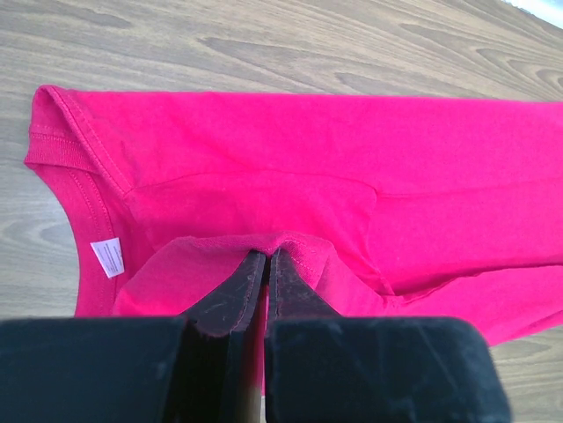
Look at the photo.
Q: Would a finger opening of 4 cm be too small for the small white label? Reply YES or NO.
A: NO
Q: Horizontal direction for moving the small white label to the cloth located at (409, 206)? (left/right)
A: right
